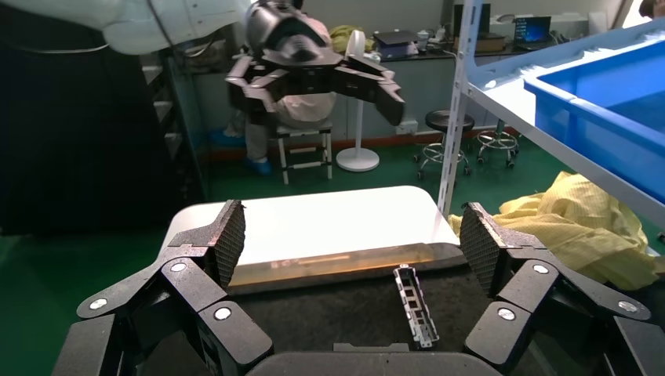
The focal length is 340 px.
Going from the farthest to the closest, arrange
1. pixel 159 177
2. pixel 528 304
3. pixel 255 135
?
pixel 255 135 > pixel 159 177 > pixel 528 304

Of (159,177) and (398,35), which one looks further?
(398,35)

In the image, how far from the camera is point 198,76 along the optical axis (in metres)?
2.299

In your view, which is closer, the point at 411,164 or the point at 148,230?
the point at 148,230

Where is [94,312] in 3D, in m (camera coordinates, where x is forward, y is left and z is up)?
(0.084, 0.059, -0.030)

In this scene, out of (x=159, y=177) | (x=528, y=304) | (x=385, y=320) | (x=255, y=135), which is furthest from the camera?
(x=255, y=135)

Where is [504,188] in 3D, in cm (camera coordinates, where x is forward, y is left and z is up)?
(233.0, -116.2, 2.2)

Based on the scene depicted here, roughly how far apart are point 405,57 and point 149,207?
1869mm

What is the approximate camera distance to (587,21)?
2.597 metres

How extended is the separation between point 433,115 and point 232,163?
1.510m

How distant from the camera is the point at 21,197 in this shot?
70.58 inches

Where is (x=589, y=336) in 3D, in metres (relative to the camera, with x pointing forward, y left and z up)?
(0.091, -0.068, -0.039)

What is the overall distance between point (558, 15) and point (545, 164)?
116.7 centimetres

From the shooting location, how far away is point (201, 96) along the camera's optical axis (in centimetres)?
237.4

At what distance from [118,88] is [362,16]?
1.790 m

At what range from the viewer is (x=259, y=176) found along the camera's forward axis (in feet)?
8.049

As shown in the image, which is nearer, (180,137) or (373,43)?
(180,137)

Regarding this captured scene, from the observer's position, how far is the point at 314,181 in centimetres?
239.3

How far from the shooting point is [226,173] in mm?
2495

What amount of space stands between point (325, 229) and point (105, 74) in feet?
4.642

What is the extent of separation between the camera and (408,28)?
2656 millimetres

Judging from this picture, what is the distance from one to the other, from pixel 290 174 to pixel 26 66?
148.9cm

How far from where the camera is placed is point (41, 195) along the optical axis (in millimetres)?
1799
